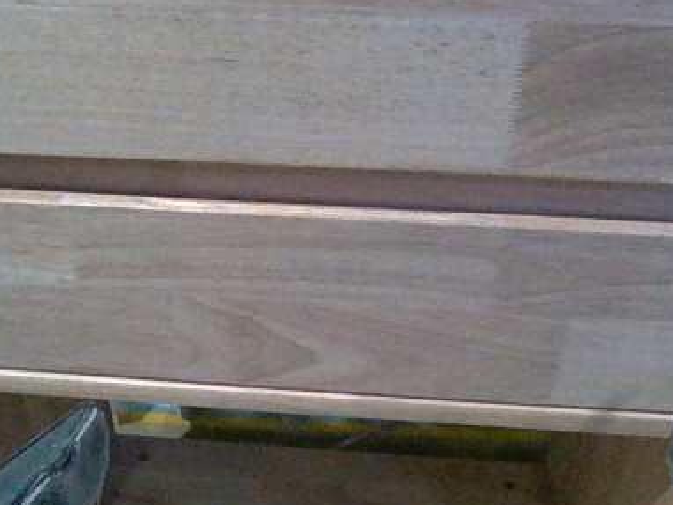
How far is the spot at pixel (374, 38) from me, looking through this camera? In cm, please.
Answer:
Depth: 34.8 cm.
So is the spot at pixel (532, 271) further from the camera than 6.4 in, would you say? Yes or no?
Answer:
Yes
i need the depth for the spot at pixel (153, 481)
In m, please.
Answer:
It's roughly 0.821 m from the lens.
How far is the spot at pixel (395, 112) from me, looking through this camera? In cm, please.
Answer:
Its depth is about 36.6 cm.
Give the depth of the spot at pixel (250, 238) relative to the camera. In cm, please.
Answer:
About 40.8 cm.
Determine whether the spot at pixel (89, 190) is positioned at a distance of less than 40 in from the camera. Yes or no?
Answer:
Yes
